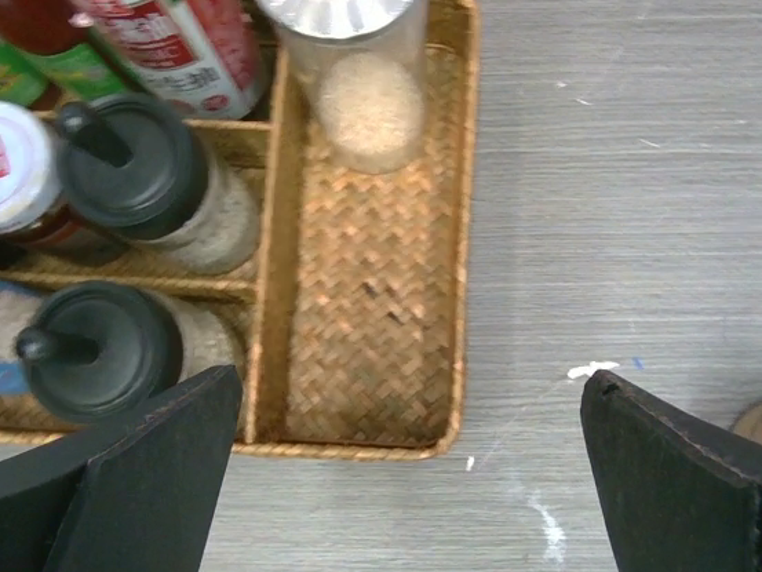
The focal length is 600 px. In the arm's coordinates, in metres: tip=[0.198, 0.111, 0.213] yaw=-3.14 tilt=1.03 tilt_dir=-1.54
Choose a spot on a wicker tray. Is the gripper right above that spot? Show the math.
Wicker tray: pixel (341, 303)
Going straight down, the gripper lands at: (424, 394)
Gap right in the picture: about -0.050 m
Gap up in the picture: about 0.054 m
Picture right, in the arm's axes = (cos(yaw), sin(yaw)) = (cos(-3.14), sin(-3.14)) = (-1.000, -0.002)
Picture up, in the arm's axes = (-sin(yaw), cos(yaw)) = (0.002, -1.000)
Move = gap right * picture right + gap up * picture up = -0.050 * (-1.000, -0.002) + 0.054 * (0.002, -1.000) = (0.050, -0.054) m
New position = tip + move = (0.198, 0.111) + (0.050, -0.054) = (0.248, 0.057) m
Distance to move = sqrt(0.050^2 + (-0.054)^2) = 0.074 m
Lined up (within 0.02 m)? 0.074 >= 0.02, so no
